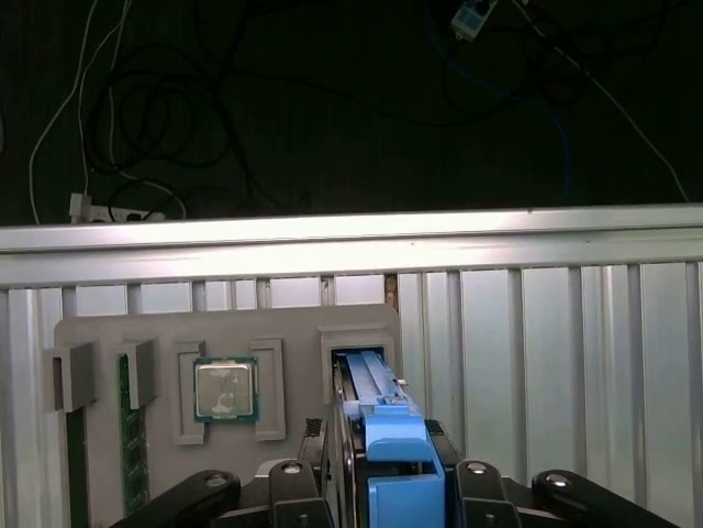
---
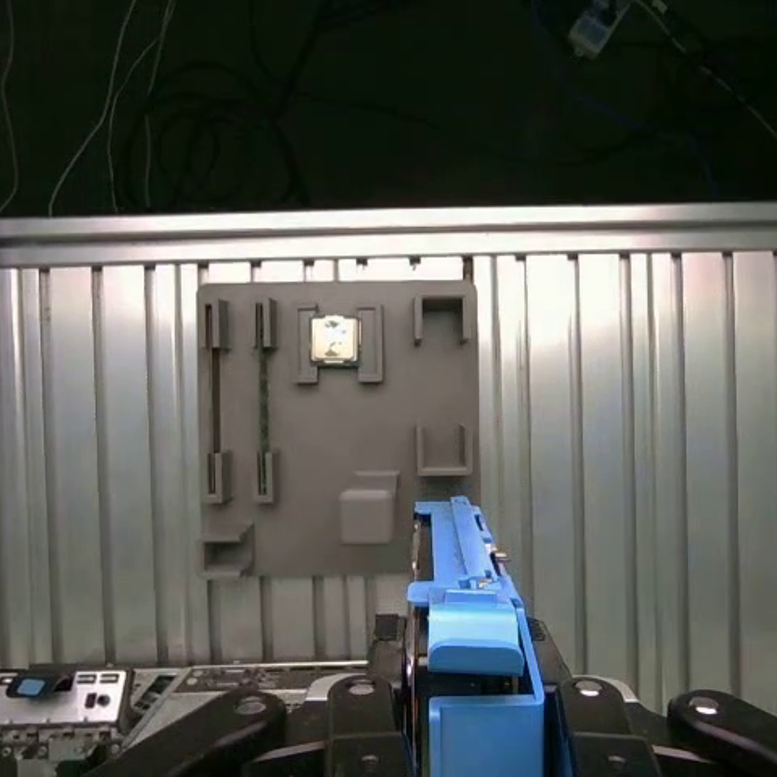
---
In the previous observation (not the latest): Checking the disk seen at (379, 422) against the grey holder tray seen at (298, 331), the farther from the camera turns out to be the grey holder tray.
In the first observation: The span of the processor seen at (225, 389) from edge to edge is 3.6cm.
